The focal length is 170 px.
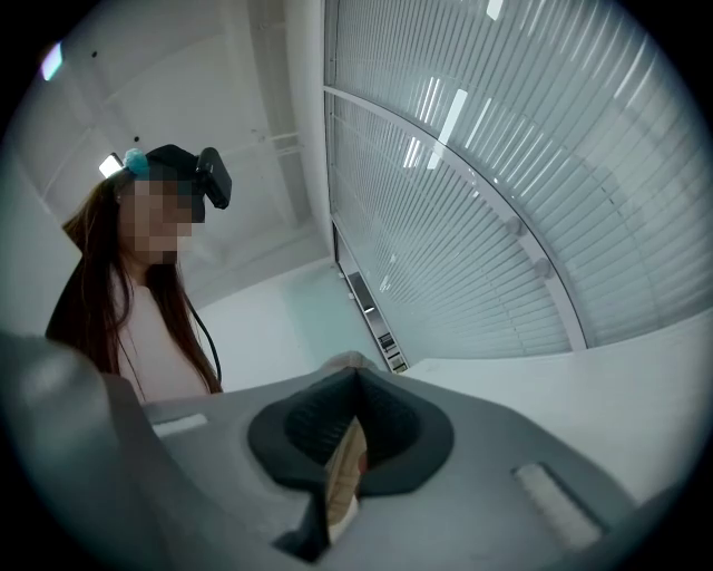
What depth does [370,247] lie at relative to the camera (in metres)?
1.112

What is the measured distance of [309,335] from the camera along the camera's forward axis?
224.0cm

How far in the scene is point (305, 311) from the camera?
7.743 feet

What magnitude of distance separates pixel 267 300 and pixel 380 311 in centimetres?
183.8

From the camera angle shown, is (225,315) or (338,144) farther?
(225,315)

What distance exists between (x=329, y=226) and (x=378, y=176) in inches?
52.99

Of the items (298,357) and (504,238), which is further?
(298,357)

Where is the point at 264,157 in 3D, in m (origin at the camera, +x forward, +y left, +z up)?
(1.628, 1.149, 1.559)

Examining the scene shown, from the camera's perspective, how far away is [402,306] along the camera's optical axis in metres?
0.977

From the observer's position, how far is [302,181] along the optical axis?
2.384m

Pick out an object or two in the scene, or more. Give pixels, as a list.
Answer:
- thin tan strip [343,463]

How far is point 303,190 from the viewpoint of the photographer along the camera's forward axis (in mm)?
2549

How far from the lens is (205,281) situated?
96.17 inches

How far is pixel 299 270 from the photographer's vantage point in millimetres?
2613

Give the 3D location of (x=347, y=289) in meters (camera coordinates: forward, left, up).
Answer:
(2.528, 0.159, -0.086)

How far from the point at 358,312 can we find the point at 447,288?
1907 millimetres

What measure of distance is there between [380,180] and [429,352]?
2.998 ft

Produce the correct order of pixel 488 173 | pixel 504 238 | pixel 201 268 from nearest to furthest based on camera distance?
1. pixel 488 173
2. pixel 504 238
3. pixel 201 268
